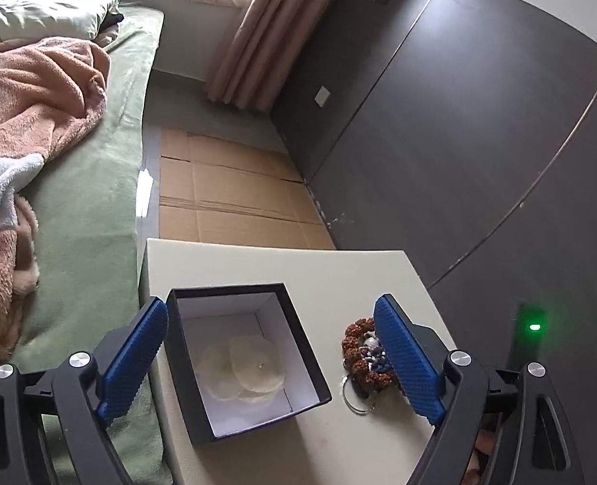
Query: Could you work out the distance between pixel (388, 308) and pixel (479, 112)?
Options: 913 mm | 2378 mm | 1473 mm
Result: 913 mm
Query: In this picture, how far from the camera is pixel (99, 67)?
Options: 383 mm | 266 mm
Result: 383 mm
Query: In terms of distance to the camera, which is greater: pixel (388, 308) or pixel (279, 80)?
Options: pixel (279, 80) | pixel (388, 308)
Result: pixel (279, 80)
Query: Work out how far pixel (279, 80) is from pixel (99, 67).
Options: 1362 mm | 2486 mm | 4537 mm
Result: 1362 mm
